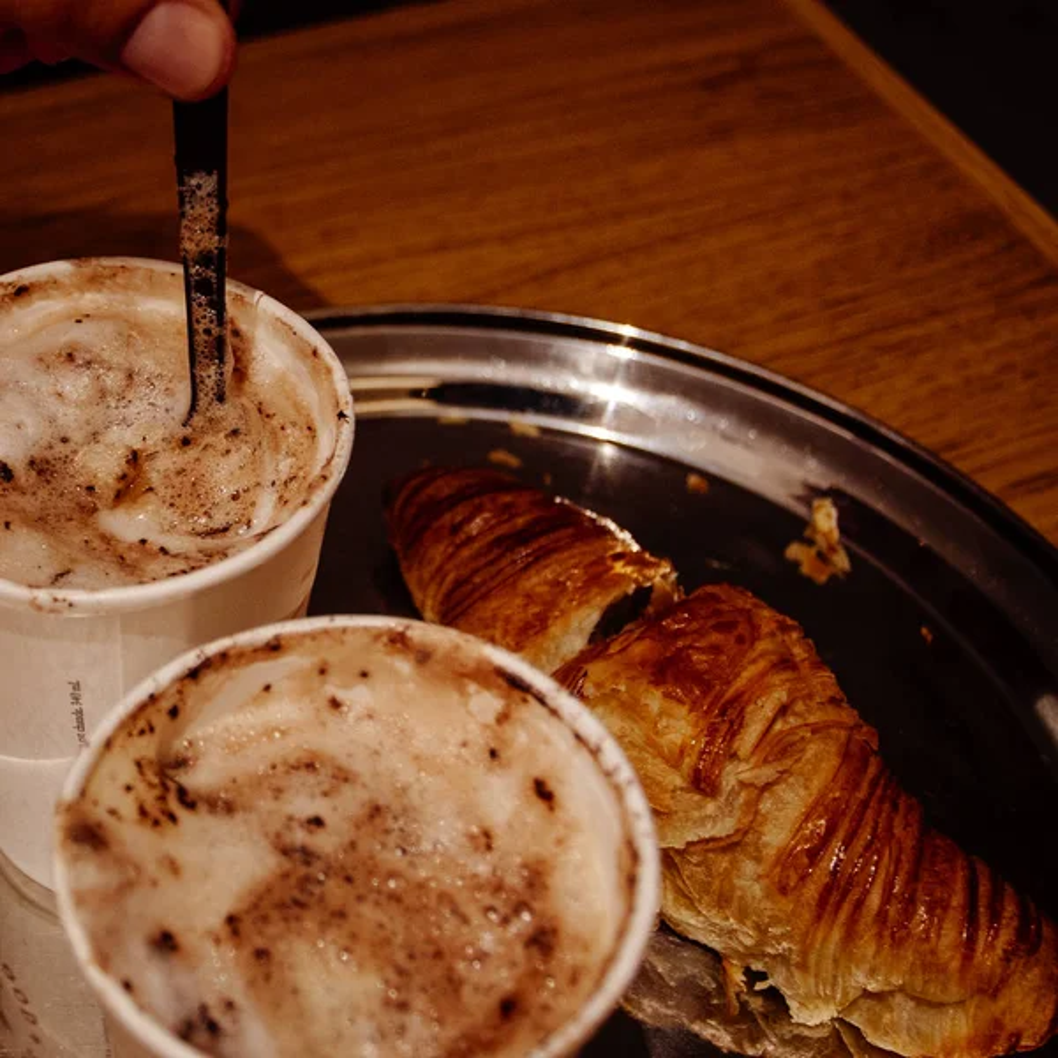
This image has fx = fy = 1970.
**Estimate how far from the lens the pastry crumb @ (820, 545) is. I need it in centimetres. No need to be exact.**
approx. 45 centimeters

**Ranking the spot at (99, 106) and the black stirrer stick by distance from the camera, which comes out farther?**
the spot at (99, 106)

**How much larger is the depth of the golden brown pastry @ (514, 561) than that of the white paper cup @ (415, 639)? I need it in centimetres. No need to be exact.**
approx. 10 centimeters

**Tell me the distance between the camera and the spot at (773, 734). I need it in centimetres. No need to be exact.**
approx. 38 centimeters

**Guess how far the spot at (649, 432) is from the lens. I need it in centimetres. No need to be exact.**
approx. 47 centimeters

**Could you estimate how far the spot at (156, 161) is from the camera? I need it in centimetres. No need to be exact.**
approx. 53 centimeters

